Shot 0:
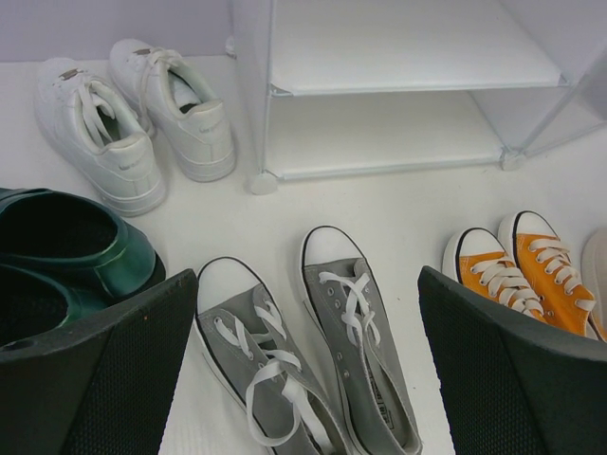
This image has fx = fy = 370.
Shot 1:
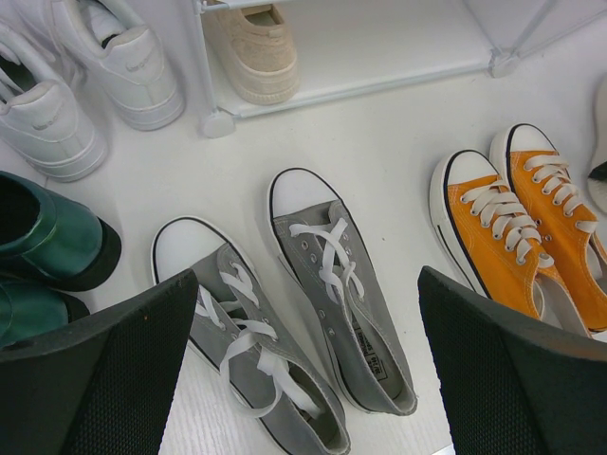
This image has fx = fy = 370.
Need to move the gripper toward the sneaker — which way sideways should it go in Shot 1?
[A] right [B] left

A

